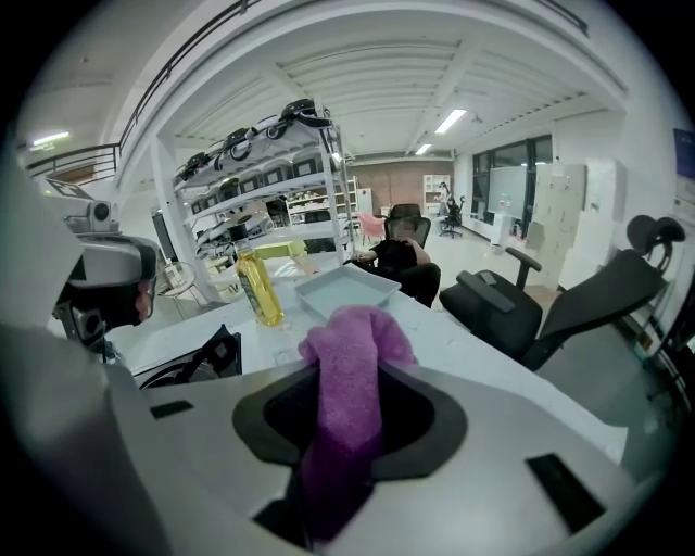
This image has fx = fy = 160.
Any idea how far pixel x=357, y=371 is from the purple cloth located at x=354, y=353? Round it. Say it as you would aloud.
one centimetre

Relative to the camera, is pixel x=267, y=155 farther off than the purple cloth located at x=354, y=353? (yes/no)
yes

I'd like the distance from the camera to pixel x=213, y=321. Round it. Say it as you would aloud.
thirty-four centimetres

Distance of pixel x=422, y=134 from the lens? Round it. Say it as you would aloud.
three hundred three centimetres

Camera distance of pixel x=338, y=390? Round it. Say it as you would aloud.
seven centimetres

